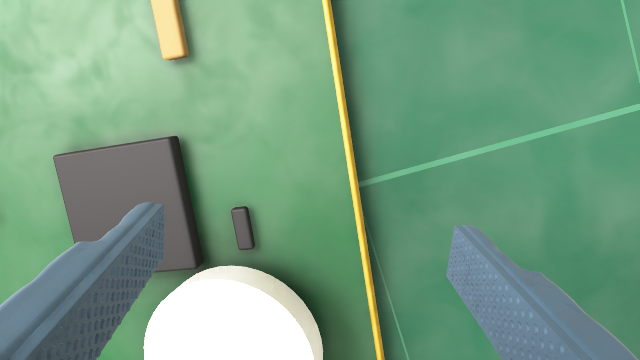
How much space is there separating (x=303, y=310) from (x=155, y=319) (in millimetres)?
83

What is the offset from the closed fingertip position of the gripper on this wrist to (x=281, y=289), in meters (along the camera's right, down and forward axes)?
(-0.017, 0.034, 0.060)

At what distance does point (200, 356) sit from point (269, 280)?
5.7 centimetres

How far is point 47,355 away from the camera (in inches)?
4.20

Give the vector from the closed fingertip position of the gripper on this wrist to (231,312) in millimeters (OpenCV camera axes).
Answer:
(-43, 45, 54)

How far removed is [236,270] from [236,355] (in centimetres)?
4.6

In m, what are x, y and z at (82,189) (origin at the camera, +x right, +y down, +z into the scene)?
(-0.144, 0.006, 0.295)

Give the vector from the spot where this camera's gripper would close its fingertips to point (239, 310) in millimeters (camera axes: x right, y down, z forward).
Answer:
(-39, 44, 53)

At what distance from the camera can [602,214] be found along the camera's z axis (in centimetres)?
26.0

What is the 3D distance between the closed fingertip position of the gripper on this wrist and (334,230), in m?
0.07

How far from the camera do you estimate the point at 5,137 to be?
0.31 metres

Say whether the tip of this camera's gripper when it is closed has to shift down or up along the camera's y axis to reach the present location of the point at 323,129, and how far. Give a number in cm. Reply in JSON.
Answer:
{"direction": "up", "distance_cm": 5.4}

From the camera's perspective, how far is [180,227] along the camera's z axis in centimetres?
28.6

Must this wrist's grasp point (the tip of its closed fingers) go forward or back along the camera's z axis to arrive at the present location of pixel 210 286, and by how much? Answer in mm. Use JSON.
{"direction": "forward", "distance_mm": 54}

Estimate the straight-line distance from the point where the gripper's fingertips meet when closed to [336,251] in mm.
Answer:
78

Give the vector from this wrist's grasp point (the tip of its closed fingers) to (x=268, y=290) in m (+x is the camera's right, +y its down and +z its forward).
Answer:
(-0.023, 0.033, 0.052)

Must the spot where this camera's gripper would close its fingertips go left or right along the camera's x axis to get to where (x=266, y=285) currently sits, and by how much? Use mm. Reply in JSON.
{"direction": "left", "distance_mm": 24}

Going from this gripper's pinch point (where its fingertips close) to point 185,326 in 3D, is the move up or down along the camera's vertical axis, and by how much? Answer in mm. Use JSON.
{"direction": "down", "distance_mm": 55}

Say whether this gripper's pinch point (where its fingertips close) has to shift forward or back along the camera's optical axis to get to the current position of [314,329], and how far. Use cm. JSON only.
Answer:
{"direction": "forward", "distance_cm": 6.2}

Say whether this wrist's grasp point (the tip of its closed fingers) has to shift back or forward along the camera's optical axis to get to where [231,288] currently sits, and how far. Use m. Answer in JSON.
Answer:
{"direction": "forward", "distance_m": 0.051}
